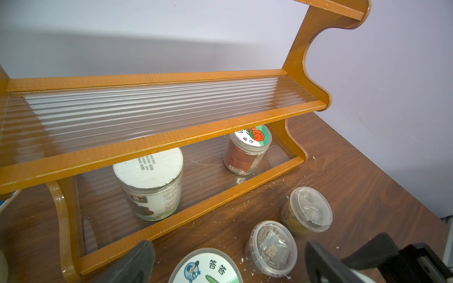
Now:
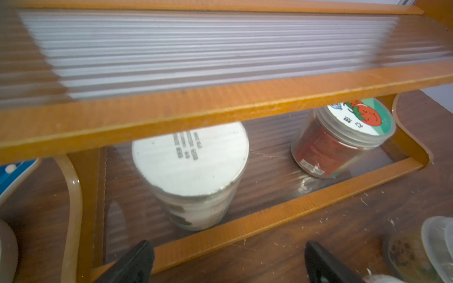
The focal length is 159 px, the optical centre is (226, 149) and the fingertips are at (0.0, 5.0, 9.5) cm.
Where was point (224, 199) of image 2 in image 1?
[171, 191]
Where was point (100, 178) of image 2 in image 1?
[75, 196]
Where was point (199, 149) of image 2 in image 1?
[154, 164]
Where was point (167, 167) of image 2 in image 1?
[135, 175]
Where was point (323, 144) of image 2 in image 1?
[237, 154]
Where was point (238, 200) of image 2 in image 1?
[187, 197]
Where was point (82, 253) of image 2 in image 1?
[72, 245]
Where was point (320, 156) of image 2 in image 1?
[237, 161]
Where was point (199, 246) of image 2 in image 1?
[160, 229]
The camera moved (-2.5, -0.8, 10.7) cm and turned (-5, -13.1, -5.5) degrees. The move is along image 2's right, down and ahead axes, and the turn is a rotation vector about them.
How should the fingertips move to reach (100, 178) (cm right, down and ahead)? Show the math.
Same point in image 1: (75, 196)
Lens distortion: small
With the camera's turn undone = (75, 196) rotated by (5, 13.1, 5.5) degrees = (132, 165)
Disparity in x = 132 - 100 = 32 px
Pixels from centre = 132 - 226 = -94 px
Depth = (focal length * move right - pixels from centre * move ahead) / disparity = (159 * (-2.5) - (-94) * 10.7) / 32 = (-397.5 - (-1005.8)) / 32 = 608.3 / 32 = 19.0 cm
Right of the camera: about -15.0 cm
Down from the camera: about 3.2 cm
Offset = (right, down, depth) - fingertips = (-15.0, 3.2, 19.0) - (0.0, 5.0, 9.5) = (-15.0, -1.8, 9.5) cm
Between the fingers? no
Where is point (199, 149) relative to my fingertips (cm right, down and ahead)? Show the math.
Same point in image 1: (154, 164)
Lens distortion: small
With the camera's turn undone = (154, 164) rotated by (5, 13.1, 5.5) degrees = (194, 145)
Disparity in x = 194 - 199 = -5 px, too small to triangulate
Depth by eye: about 11.0 cm
Right of the camera = (x - centre x) * depth / focal length = (199 - 226) * 11.0 / 159 = -1.9 cm
Down from the camera = (y - centre y) * depth / focal length = (149 - 149) * 11.0 / 159 = 0.0 cm
Offset = (right, down, depth) - fingertips = (-1.9, 0.0, 11.0) - (0.0, 5.0, 9.5) = (-1.9, -5.0, 1.5) cm
Between the fingers? no
